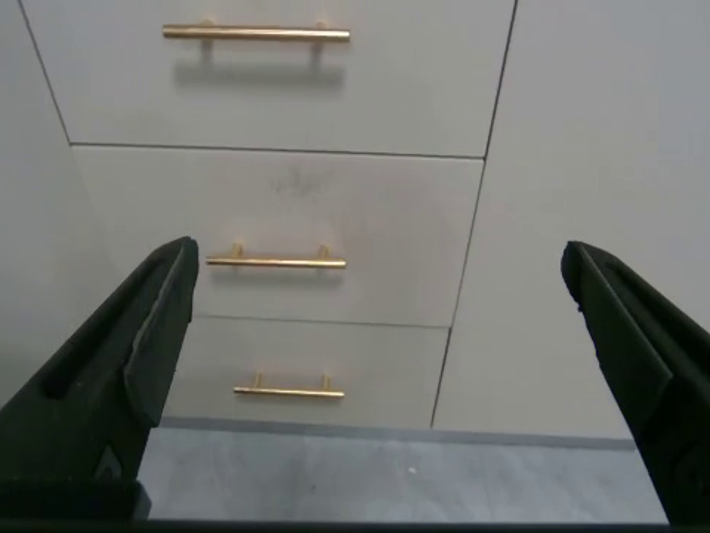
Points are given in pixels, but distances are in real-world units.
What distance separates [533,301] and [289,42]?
378mm

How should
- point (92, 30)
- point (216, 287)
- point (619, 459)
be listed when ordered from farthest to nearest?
point (619, 459) > point (216, 287) > point (92, 30)

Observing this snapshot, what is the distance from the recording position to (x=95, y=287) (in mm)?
569

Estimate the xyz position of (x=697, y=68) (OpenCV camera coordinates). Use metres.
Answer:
(0.282, -0.163, 0.401)

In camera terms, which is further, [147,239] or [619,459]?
[619,459]

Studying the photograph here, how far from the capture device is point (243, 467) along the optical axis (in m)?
0.753

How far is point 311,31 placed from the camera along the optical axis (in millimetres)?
376

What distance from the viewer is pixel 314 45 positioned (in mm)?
398

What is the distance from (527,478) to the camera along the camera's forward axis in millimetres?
735

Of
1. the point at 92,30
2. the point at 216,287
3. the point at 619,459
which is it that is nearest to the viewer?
the point at 92,30

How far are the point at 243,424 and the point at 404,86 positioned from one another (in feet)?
1.959

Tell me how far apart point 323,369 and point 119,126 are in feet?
1.212

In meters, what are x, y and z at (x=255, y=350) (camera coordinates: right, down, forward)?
(-0.127, 0.107, 0.617)

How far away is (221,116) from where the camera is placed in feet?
1.430

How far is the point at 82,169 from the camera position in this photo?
472mm

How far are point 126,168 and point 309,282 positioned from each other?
220 millimetres

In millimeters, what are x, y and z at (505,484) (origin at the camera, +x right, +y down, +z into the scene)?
(225, 328, 730)

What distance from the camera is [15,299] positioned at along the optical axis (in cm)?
58.8

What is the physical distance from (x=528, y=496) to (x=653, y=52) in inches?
23.87

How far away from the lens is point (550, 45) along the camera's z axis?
39.2 cm

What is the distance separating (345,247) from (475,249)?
0.451 ft

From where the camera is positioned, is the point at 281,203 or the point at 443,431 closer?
the point at 281,203

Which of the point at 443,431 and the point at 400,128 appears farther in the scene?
the point at 443,431
